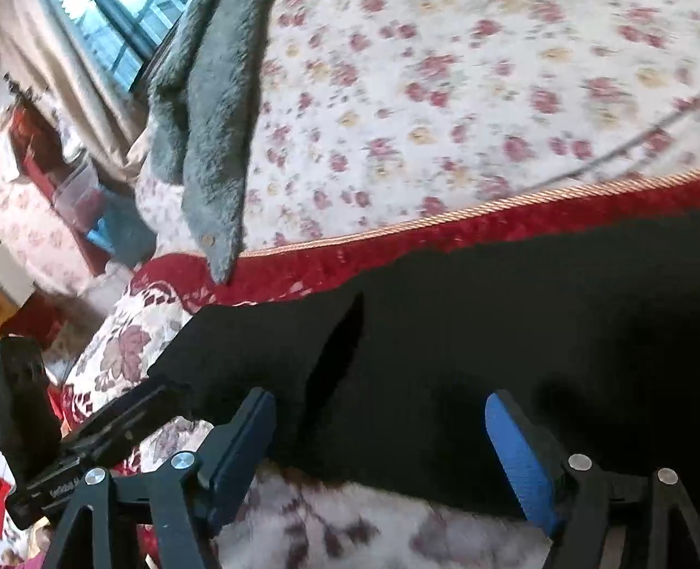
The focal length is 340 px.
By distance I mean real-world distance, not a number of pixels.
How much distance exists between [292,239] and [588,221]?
1.306 ft

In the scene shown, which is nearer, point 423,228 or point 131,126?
point 423,228

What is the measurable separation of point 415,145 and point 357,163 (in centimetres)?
8.0

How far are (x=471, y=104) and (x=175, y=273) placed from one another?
0.67 meters

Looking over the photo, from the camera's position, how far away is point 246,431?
0.09 metres

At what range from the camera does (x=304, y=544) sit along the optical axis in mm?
172

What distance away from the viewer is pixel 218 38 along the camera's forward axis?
1.306 feet

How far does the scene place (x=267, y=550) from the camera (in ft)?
0.59

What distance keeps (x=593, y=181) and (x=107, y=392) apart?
0.83 meters

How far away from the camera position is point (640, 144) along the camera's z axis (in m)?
0.20

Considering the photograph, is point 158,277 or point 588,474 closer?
point 588,474

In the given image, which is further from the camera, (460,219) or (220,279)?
(220,279)

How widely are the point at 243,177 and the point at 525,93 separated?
0.45 metres

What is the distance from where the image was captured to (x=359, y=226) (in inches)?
16.61

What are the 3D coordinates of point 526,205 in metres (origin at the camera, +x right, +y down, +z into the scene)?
(0.170, -0.080, 0.287)

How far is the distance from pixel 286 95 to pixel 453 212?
0.30 m

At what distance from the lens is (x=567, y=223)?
0.26 meters

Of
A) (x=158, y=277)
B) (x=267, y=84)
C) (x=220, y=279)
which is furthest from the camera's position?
(x=158, y=277)

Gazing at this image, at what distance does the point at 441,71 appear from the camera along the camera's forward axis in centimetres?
29.9

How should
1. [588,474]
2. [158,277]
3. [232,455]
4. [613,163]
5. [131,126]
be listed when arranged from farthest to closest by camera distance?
[131,126] → [158,277] → [613,163] → [232,455] → [588,474]

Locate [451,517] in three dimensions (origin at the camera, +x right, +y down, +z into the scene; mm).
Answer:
(50, 120, 136)

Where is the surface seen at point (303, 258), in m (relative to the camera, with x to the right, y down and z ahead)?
(-0.068, -0.038, 0.484)

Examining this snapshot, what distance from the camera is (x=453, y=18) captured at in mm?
267
